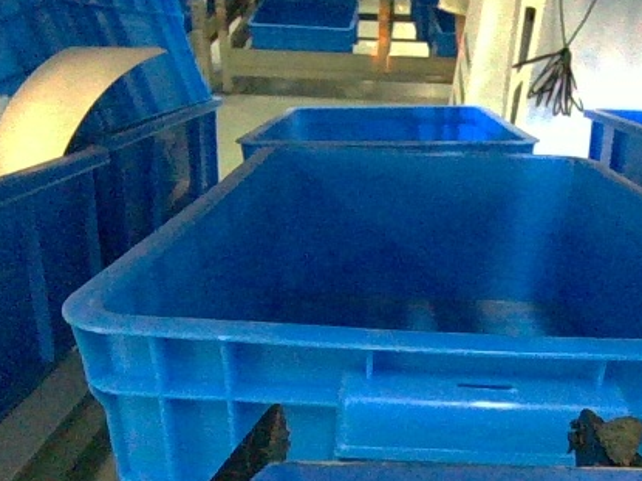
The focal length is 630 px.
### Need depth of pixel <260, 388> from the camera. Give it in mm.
Somewhere near 232mm.

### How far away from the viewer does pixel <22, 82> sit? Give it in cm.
Looks like 67.3cm.

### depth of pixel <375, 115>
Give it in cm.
104.8cm.

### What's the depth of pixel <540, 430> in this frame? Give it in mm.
Its depth is about 210mm.

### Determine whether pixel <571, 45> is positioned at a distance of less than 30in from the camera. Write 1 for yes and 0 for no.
0

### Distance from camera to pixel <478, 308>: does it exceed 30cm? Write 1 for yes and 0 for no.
1

